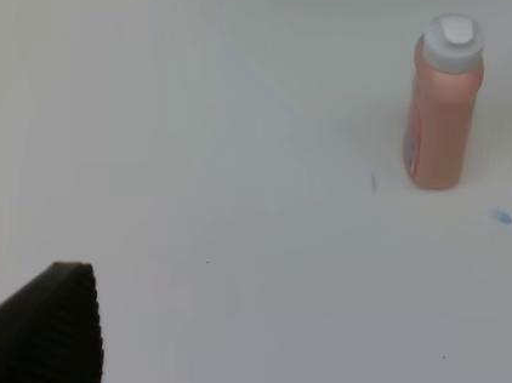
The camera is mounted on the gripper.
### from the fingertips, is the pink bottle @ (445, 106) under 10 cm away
No.

